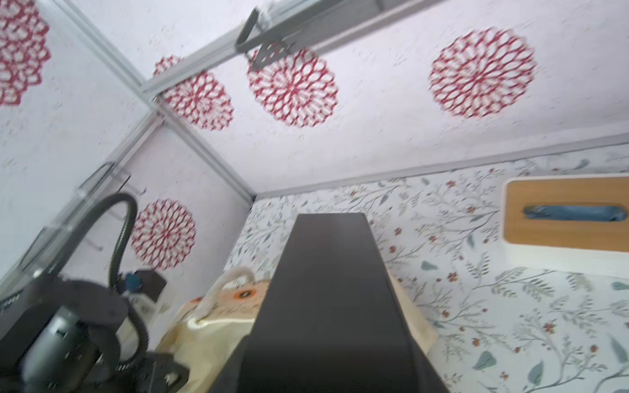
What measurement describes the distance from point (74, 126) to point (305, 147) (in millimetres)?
514

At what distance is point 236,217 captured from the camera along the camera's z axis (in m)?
1.007

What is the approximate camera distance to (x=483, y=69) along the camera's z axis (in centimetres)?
51.8

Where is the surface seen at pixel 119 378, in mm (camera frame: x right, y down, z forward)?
(-189, 164, 311)

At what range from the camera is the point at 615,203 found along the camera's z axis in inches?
15.66

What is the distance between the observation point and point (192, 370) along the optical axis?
41.3 centimetres

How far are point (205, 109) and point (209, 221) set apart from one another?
31.5 cm

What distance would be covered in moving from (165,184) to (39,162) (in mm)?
255

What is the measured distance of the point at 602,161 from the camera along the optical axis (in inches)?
19.43

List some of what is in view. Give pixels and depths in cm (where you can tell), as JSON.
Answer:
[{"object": "dark slab", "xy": [330, 315]}, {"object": "wooden-topped tissue box", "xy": [581, 227], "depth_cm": 40.3}]

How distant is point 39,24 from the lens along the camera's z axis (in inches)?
25.01

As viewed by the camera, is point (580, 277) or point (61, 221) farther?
point (61, 221)

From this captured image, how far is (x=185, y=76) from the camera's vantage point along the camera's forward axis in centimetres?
68.8

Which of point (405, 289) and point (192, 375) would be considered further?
point (405, 289)

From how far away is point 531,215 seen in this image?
0.448m

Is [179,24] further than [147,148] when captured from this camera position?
No

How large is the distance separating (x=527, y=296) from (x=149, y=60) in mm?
881

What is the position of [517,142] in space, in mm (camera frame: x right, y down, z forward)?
(419, -105, 600)
